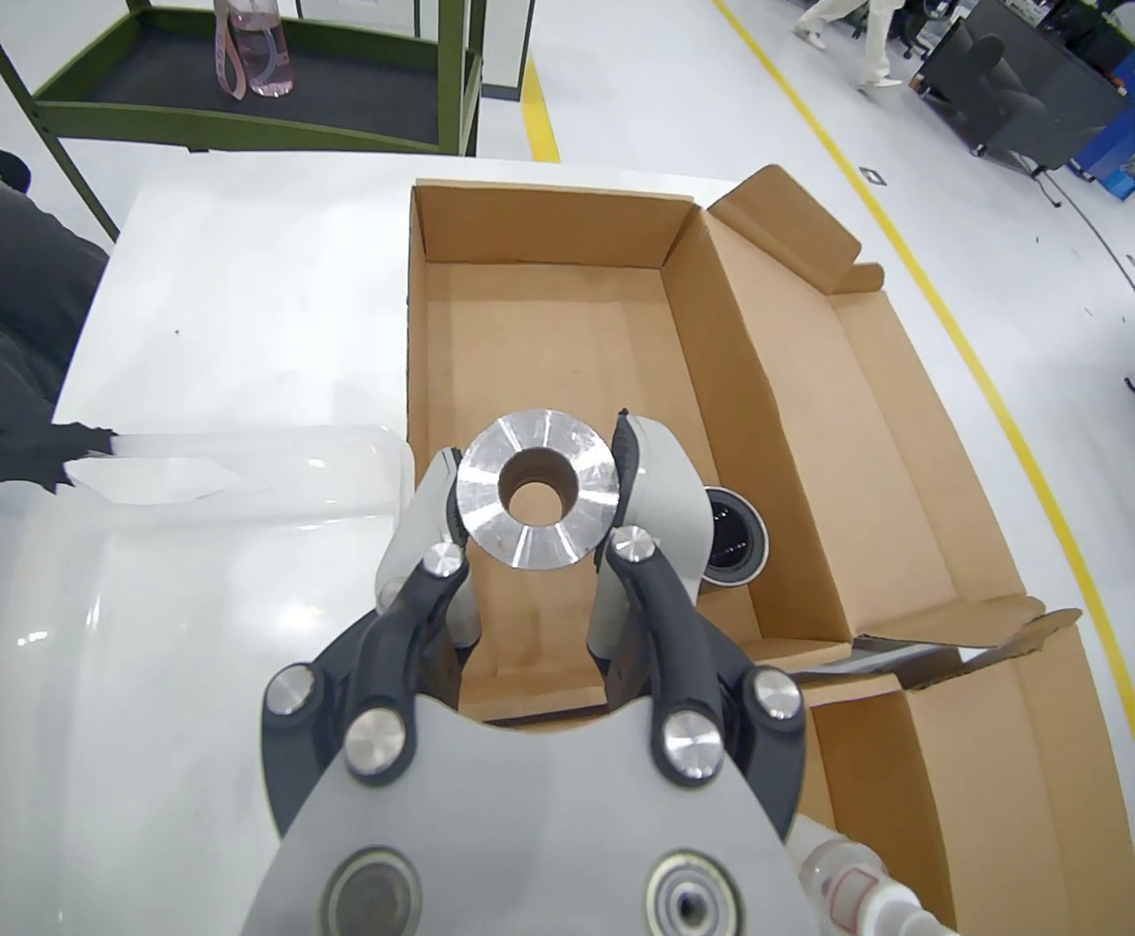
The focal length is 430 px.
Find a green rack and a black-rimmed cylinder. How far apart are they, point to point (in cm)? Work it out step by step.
Green rack: pixel (261, 127), depth ~ 59.0 cm
Black-rimmed cylinder: pixel (733, 535), depth ~ 22.4 cm
Gap across the image ~ 74.1 cm
Depth gap = 59.0 - 22.4 = 36.6 cm
Straight-line distance = sqrt(gap across the image**2 + depth gap**2) = sqrt(74.1**2 + 36.6**2) = 82.6 cm
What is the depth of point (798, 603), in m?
0.236
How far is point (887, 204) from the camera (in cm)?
175.3
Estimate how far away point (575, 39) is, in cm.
187.3
